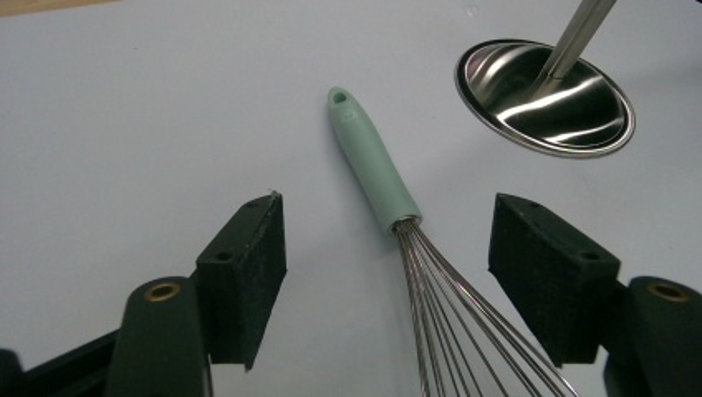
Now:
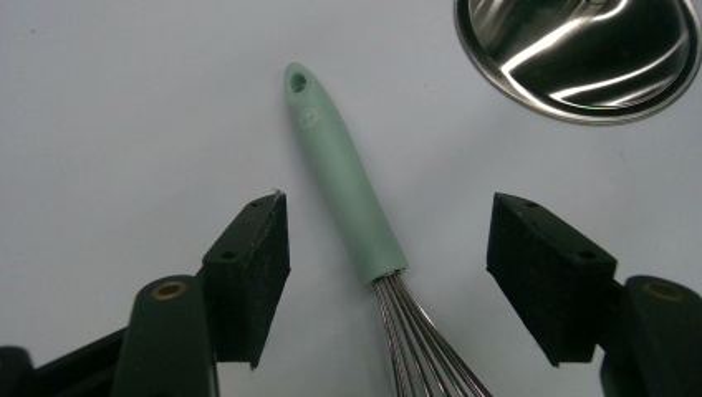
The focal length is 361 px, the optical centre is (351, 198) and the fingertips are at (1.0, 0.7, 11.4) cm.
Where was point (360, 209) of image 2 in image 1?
[384, 174]
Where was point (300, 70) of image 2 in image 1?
[342, 91]
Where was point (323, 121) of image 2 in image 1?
[360, 120]
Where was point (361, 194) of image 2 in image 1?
[386, 166]
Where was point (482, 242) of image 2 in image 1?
[484, 243]
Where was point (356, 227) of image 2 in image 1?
[380, 185]
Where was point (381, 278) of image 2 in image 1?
[401, 222]
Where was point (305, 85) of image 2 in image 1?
[345, 99]
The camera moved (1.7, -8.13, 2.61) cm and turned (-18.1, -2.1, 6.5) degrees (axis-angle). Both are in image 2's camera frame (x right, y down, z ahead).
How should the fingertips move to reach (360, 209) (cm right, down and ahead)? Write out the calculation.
In image 1: (384, 174)
Lens distortion: small
Without the rotation = (384, 174) rotated by (18.1, 2.1, -6.5) degrees = (391, 48)
Disparity in y = 48 − 209 = -161 px
Pixels from centre = 48 − 198 = -150 px
Depth = (focal length × move down − pixels from centre × move ahead) ÷ disparity = (361 × (-8.13) − (-150) × 2.61) ÷ (-161) = (-2934.93 − (-391.5)) ÷ (-161) = -2543.43 ÷ (-161) = 15.8 cm
Right of the camera = (x − centre x) × depth ÷ focal length = (360 − 351) × 15.8 ÷ 361 = 0.4 cm
Down from the camera = (y − centre y) × depth ÷ focal length = (209 − 198) × 15.8 ÷ 361 = 0.5 cm
Offset = (right, down, depth) − fingertips = (0.4, 0.5, 15.8) − (1.0, 0.7, 11.4) = (-0.6, -0.2, 4.4) cm
Between the fingers? no
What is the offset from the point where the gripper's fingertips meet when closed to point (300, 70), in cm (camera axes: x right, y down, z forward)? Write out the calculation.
In image 1: (342, 91)
Lens distortion: small
Without the rotation = (342, 91) rotated by (18.1, 2.1, -6.5) degrees = (334, -49)
Disparity in y = -49 − 70 = -119 px
Pixels from centre = -49 − 198 = -247 px
Depth = (focal length × move down − pixels from centre × move ahead) ÷ disparity = (361 × (-8.13) − (-247) × 2.61) ÷ (-119) = (-2934.93 − (-644.67)) ÷ (-119) = -2290.26 ÷ (-119) = 19.2 cm
Right of the camera = (x − centre x) × depth ÷ focal length = (300 − 351) × 19.2 ÷ 361 = -2.7 cm
Down from the camera = (y − centre y) × depth ÷ focal length = (70 − 198) × 19.2 ÷ 361 = -6.8 cm
Offset = (right, down, depth) − fingertips = (-2.7, -6.8, 19.2) − (1.0, 0.7, 11.4) = (-3.7, -7.5, 7.8) cm
Between the fingers? no
